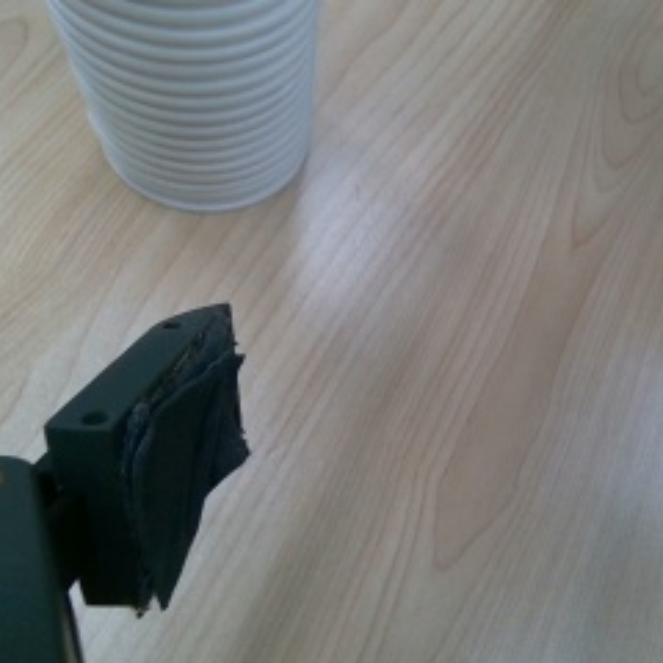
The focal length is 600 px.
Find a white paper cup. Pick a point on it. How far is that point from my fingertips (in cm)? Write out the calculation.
Where the fingertips would meet: at (459, 342), depth ≈ 11.2 cm
White paper cup: at (197, 70), depth ≈ 15.0 cm
Forward = object depth - fingertip depth = 15.0 - 11.2 = 3.8 cm
Right of the fingertips ≈ -6.2 cm
Down from the fingertips ≈ -6.8 cm
Distance = √(forward² + right² + down²) = √(3.8² + (-6.2)² + (-6.8)²) = 10.0 cm
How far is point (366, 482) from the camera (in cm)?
17.6
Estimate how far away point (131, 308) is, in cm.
18.4
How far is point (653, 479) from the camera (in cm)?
19.4
